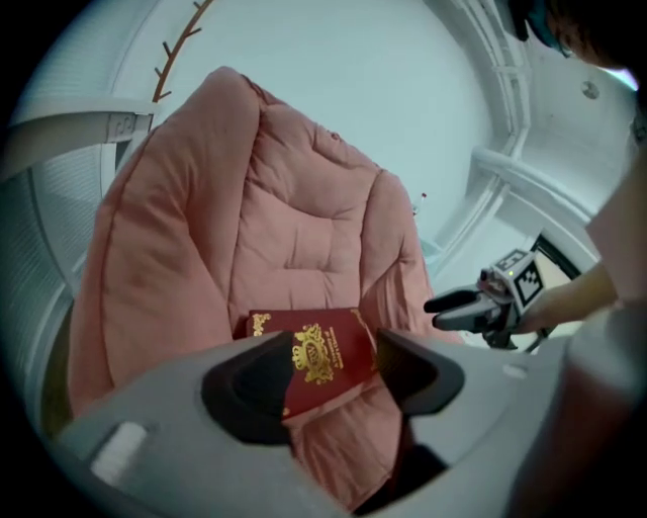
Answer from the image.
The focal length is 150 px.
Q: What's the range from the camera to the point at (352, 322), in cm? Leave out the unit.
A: 34.2
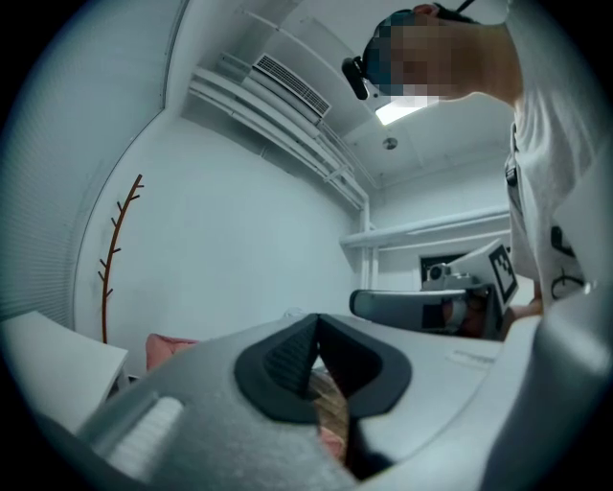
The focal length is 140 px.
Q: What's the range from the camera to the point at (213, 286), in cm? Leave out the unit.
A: 106.2
